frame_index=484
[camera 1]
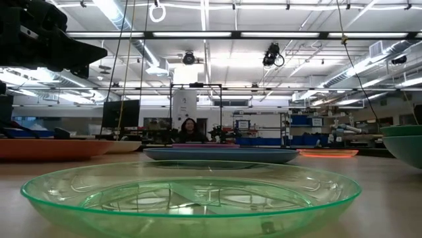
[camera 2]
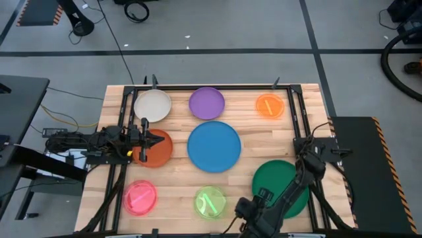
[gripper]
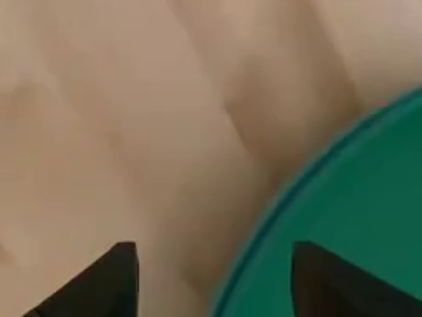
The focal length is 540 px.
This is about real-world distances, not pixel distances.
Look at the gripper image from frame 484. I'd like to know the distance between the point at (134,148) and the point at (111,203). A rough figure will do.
2 centimeters
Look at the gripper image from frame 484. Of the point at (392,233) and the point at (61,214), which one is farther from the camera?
The point at (392,233)
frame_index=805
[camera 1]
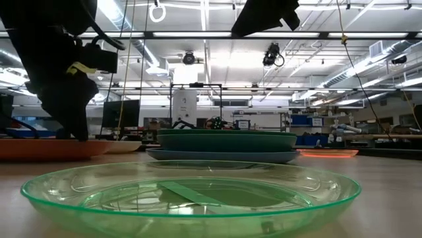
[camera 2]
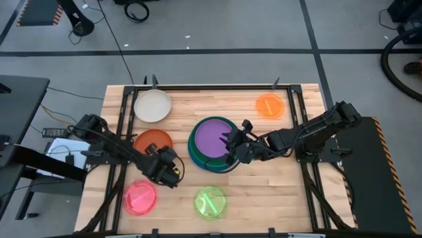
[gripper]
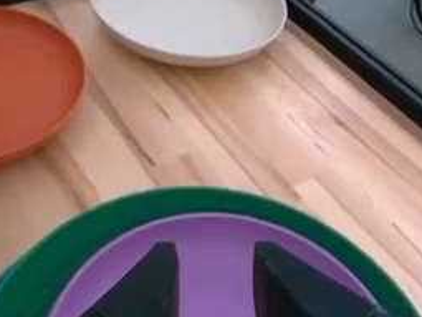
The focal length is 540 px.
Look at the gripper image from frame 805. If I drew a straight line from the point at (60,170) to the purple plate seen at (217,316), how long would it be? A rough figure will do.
17 centimeters
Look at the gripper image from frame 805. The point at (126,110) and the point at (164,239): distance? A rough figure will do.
17 centimeters
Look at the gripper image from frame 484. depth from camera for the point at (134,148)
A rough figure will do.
19 centimeters
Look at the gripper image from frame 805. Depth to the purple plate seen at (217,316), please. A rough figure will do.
31 centimeters
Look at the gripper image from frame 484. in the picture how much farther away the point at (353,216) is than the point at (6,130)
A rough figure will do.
4 centimeters
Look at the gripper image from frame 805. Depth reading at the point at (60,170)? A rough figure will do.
40 centimeters
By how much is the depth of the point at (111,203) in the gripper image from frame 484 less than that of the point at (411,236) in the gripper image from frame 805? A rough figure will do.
23 centimeters
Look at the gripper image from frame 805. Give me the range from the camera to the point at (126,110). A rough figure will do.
46 centimeters
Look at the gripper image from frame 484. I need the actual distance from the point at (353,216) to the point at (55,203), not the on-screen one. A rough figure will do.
11 centimeters
